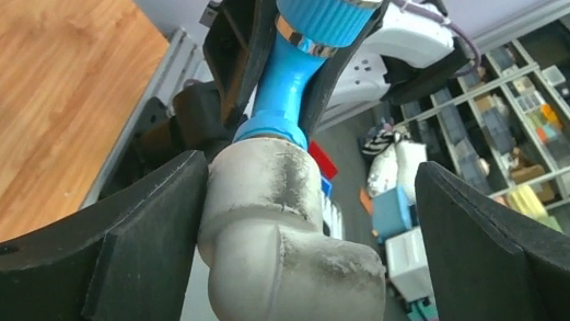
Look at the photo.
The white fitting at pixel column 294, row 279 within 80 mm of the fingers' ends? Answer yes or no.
Yes
